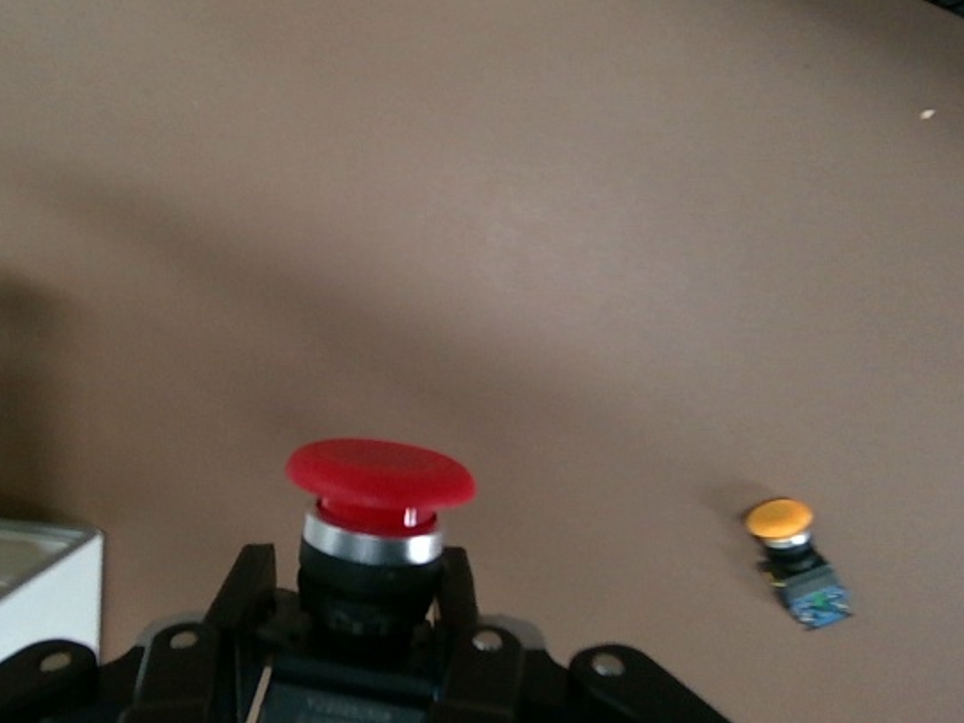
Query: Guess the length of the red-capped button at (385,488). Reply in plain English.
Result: I'd put the red-capped button at (385,488) at 1.5 inches.
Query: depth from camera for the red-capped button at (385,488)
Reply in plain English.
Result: About 5.5 inches.
